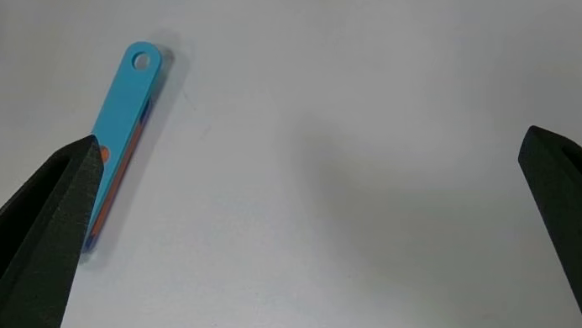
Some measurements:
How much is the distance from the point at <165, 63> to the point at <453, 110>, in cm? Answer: 14.3 centimeters
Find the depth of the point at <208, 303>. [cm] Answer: 25.3 centimeters
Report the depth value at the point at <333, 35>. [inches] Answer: 10.5 inches
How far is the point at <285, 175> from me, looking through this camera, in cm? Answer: 25.8 centimeters
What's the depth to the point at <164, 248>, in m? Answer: 0.262 meters
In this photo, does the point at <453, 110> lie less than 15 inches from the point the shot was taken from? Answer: Yes
